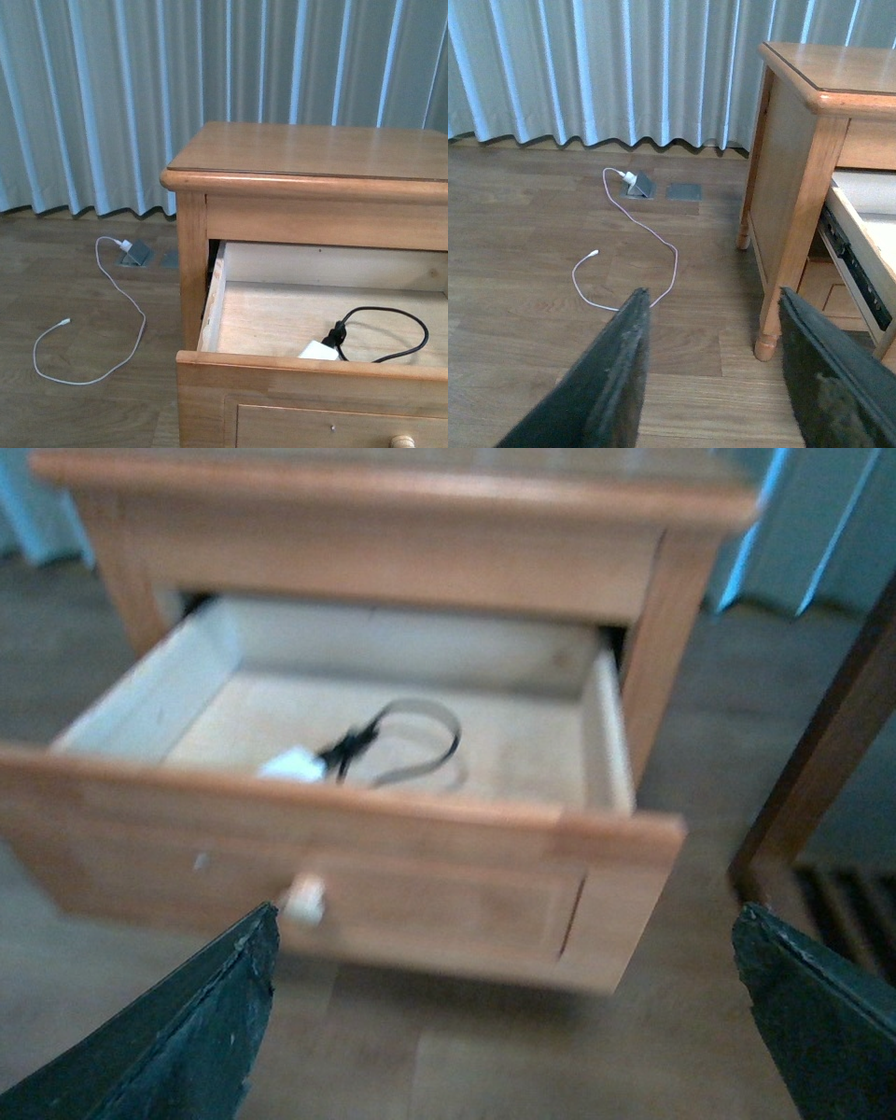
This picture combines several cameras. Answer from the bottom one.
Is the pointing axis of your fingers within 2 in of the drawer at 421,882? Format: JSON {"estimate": false}
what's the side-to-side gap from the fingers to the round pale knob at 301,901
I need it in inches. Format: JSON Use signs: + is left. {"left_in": 3.4}
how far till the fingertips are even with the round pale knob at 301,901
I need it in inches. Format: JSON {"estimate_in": 5.9}
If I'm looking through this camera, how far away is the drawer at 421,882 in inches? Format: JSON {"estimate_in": 11.5}
